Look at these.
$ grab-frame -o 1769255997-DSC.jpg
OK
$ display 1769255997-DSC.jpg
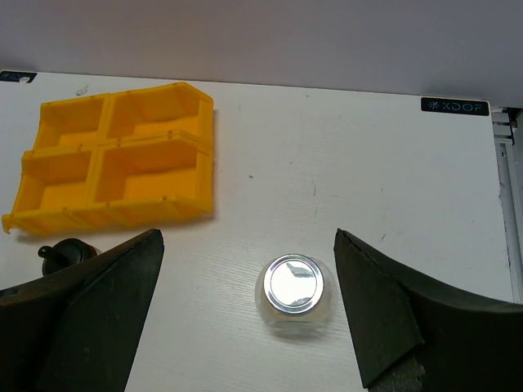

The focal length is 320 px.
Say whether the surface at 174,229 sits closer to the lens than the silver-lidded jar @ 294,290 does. No.
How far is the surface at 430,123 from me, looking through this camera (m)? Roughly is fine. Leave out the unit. 0.56
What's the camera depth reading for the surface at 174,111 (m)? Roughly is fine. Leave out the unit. 0.62
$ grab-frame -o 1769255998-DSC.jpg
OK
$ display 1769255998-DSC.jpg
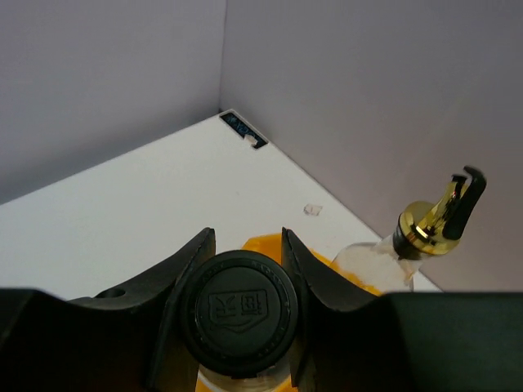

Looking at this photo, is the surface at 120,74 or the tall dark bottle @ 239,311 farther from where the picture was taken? surface at 120,74
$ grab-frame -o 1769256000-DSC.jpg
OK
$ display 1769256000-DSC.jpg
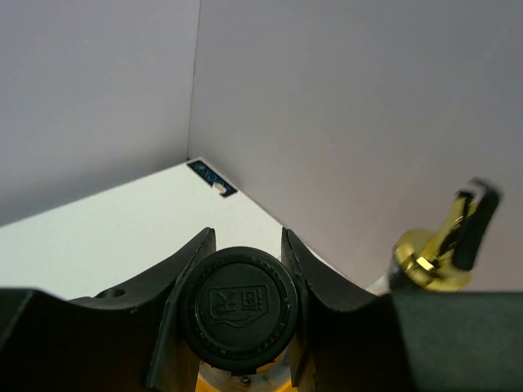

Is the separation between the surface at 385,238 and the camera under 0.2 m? No.
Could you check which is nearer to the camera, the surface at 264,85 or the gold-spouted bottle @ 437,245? gold-spouted bottle @ 437,245
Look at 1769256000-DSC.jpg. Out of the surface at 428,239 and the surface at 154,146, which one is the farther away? surface at 154,146
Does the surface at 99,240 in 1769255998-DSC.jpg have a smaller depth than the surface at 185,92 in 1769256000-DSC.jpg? Yes.
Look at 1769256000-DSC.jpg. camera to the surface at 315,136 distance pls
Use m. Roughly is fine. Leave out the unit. 0.43
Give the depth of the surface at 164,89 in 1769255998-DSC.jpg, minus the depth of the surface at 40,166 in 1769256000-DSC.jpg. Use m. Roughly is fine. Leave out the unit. 0.10
